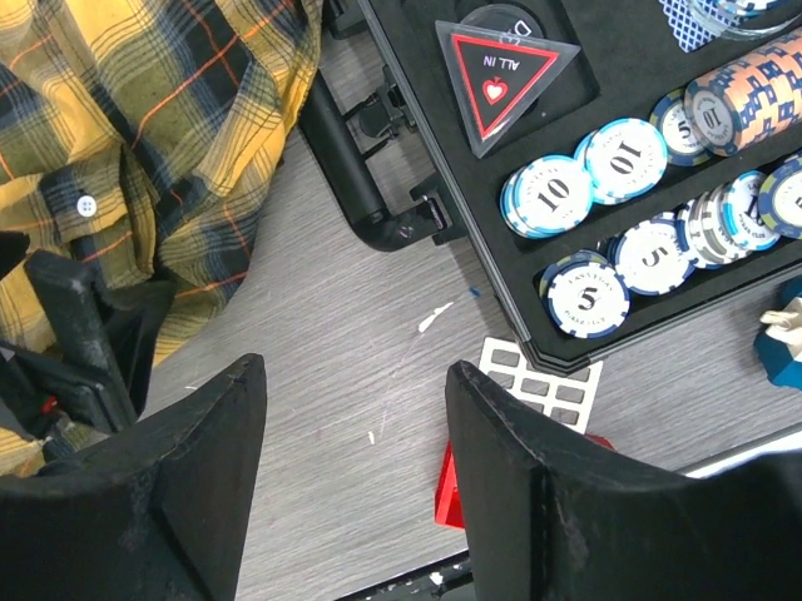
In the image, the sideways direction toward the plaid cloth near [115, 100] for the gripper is left.
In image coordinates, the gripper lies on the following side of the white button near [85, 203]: right.
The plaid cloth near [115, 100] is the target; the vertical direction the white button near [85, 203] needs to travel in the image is up.
